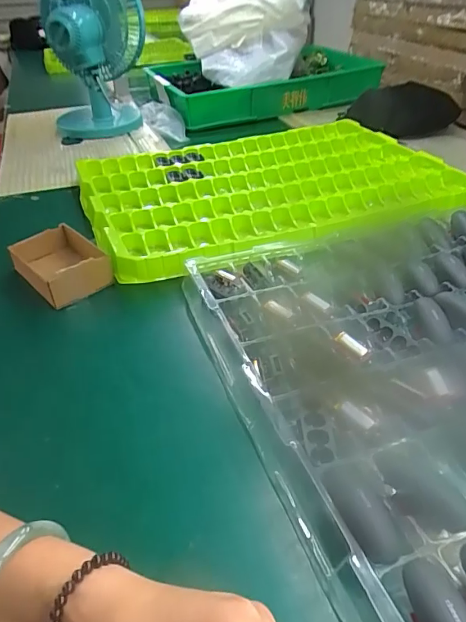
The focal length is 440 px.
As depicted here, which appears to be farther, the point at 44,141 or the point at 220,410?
the point at 44,141

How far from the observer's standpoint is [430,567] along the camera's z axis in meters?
0.252

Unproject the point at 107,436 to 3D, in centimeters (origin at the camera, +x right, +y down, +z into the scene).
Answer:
(-11.1, 11.1, 38.6)

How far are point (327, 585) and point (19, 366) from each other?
347 millimetres

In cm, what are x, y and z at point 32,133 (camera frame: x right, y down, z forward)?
(-48.6, -42.9, 105.9)

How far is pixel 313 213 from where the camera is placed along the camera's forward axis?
67.8 cm

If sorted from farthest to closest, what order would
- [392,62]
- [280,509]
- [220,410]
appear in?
[392,62], [220,410], [280,509]

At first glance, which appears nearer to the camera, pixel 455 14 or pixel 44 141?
pixel 44 141

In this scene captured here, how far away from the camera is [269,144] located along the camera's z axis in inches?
34.96

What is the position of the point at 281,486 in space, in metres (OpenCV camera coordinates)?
(0.037, 0.132, 0.331)

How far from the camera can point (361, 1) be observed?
1.590m

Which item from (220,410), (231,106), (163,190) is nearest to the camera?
(220,410)

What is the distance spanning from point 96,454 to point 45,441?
0.045 metres

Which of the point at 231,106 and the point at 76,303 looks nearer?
the point at 76,303

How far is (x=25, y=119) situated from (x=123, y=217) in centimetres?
72.2

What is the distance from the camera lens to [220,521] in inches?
12.78

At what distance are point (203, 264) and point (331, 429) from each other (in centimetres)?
25.1

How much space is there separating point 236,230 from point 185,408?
1.019ft

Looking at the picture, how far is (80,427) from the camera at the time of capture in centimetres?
39.2

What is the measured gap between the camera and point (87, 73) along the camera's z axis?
1008mm

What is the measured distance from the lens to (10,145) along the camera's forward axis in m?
1.047

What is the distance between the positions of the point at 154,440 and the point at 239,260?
0.244 metres

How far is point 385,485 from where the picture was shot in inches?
12.30
